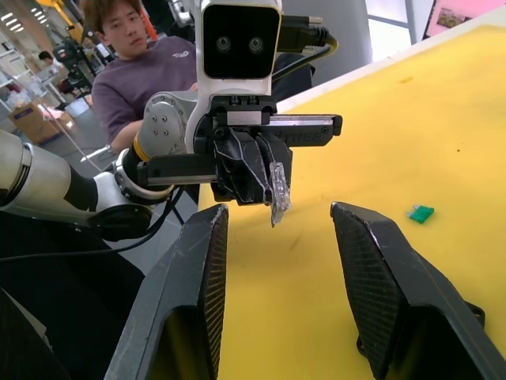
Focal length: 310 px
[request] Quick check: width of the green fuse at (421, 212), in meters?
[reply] 0.018 meters.
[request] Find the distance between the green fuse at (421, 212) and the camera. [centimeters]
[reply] 27.6 centimeters.
